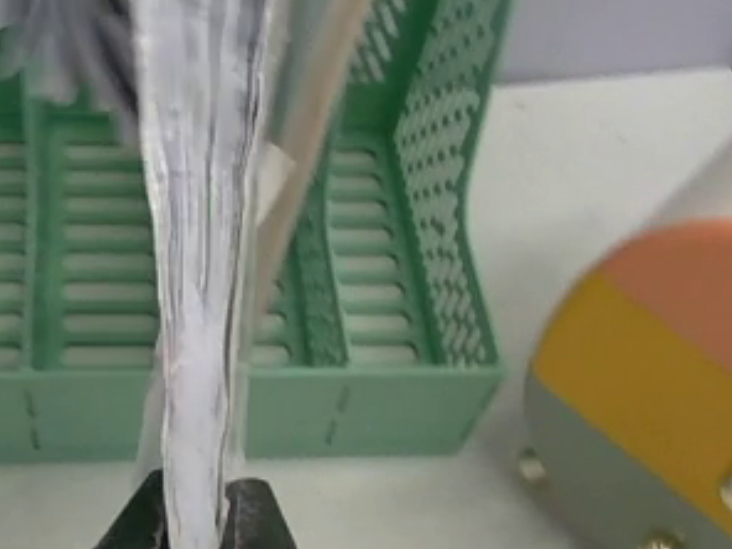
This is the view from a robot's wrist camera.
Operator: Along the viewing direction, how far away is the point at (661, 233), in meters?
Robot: about 0.422 meters
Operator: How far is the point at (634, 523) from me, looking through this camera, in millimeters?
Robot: about 507 millimeters
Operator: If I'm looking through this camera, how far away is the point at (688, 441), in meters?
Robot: about 0.454 meters
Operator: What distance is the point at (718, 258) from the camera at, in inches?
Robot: about 15.9 inches
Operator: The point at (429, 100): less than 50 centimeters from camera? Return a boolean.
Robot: false
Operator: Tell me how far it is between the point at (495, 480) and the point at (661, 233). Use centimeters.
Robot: about 20.8 centimeters
